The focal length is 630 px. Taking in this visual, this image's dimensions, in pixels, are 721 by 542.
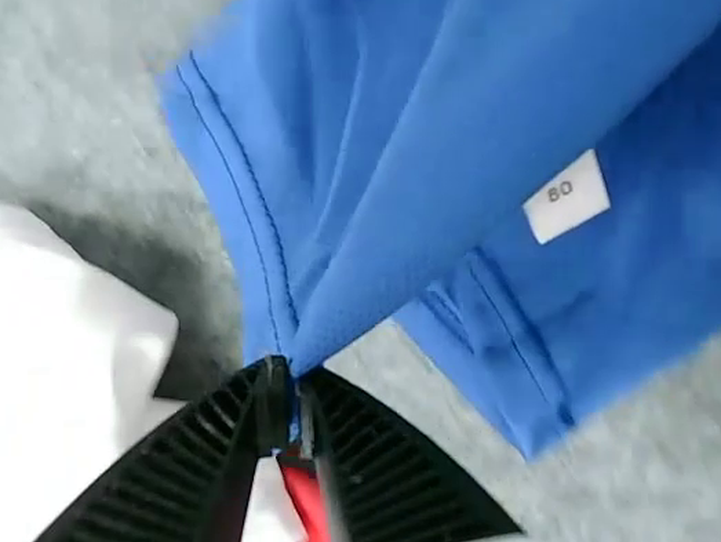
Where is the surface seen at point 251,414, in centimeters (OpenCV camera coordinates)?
(-2.0, 2.6, 11.3)

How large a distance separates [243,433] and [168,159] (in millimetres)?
137

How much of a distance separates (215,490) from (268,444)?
0.092 feet

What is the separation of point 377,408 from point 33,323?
138 millimetres

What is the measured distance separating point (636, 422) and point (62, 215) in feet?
0.702

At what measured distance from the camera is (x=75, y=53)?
0.214 meters

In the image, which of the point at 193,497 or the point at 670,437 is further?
the point at 670,437

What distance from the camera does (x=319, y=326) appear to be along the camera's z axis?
0.131m

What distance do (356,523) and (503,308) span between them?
132mm

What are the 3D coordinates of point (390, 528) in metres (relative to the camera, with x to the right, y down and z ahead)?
(0.004, 0.035, 0.085)

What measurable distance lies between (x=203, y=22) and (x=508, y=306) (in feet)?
0.447

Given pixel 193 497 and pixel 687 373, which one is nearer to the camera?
pixel 193 497

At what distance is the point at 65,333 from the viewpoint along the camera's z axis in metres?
0.196

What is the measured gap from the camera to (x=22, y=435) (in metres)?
0.197

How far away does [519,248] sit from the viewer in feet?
0.674

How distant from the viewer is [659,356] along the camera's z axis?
0.661 ft

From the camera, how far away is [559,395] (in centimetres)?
21.0

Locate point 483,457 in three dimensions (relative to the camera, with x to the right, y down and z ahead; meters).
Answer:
(0.043, 0.065, 0.224)

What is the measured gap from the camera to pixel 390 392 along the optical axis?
22.4cm

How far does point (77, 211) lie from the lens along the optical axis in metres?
0.229
